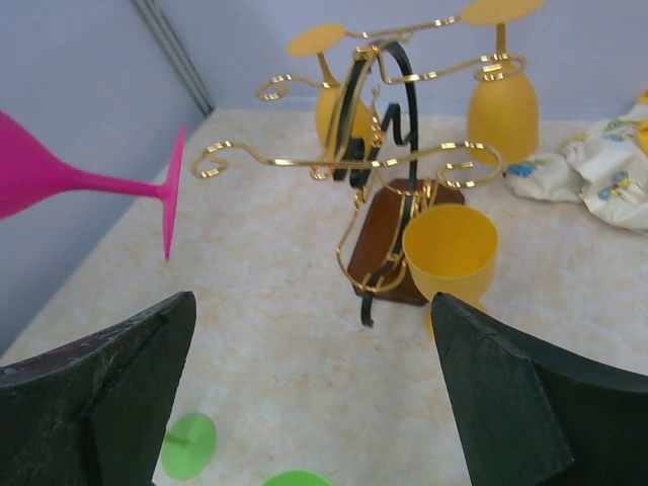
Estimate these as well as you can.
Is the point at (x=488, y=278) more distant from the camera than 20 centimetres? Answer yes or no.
yes

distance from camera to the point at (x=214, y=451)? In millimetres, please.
476 millimetres from the camera.

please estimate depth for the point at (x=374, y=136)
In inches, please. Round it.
16 inches, roughly.

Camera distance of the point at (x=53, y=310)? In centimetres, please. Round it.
72 centimetres from the camera.

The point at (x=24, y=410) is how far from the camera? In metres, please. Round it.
The depth is 0.06 metres.

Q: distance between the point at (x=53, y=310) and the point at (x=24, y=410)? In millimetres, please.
It comes to 806 millimetres.

